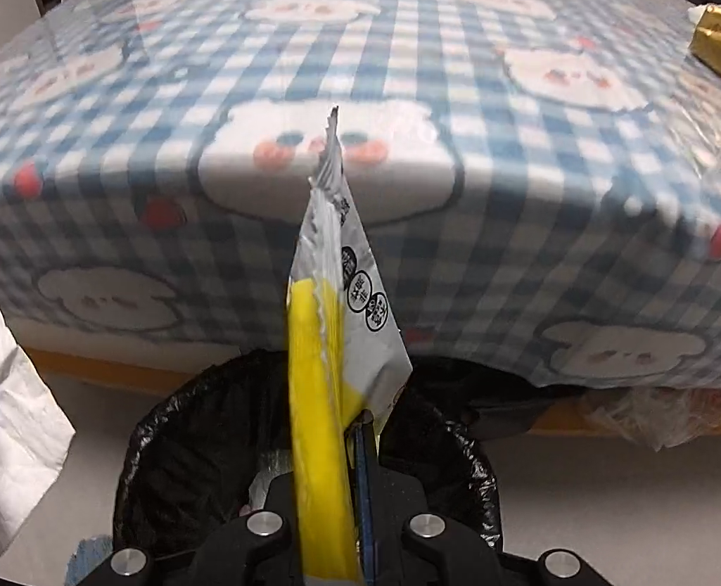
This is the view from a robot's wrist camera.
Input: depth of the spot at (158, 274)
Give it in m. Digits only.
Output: 0.219
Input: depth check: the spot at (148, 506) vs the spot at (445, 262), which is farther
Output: spot at (148, 506)
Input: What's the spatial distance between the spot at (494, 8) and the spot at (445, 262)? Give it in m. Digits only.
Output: 0.243
